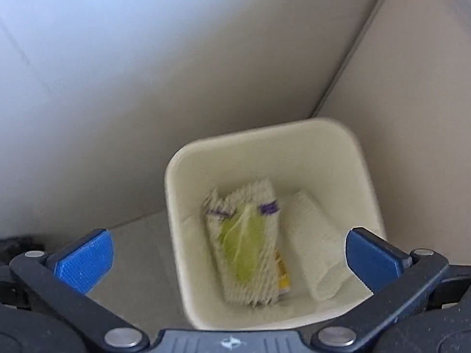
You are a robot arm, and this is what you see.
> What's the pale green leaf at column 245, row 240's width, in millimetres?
59mm
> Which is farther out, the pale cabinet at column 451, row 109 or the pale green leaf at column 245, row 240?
The pale green leaf
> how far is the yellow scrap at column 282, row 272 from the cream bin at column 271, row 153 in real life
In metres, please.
0.169m
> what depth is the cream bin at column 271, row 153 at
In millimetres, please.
387mm
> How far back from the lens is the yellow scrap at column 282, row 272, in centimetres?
44.3cm
